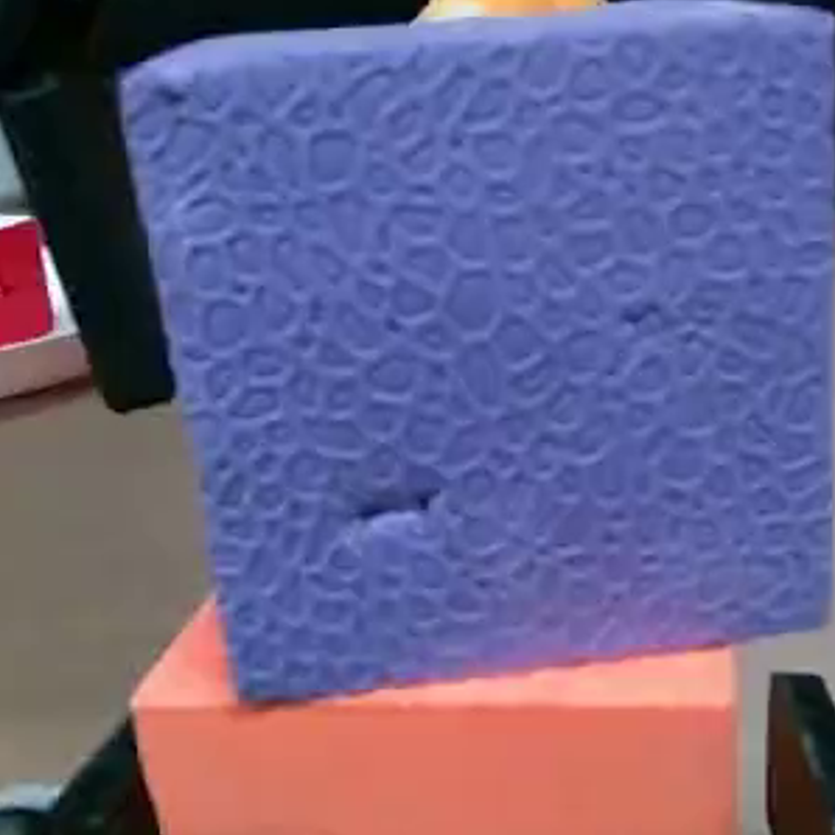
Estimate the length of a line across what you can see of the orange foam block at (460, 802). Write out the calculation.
Real size ~ 5.7 cm
Edges: (155, 802), (738, 802)
Size in pixels = 738 - 155 = 583 px
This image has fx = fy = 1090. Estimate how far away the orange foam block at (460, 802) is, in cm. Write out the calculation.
Distance = focal length * real size / size in pixels = 1090 * 5.7 / 583 = 10.7 cm
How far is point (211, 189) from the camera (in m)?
0.09
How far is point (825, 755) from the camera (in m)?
0.12
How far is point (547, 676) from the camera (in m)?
0.10
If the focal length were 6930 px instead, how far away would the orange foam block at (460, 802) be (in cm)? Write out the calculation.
Distance = focal length * real size / size in pixels = 6930 * 5.7 / 583 = 67.8 cm
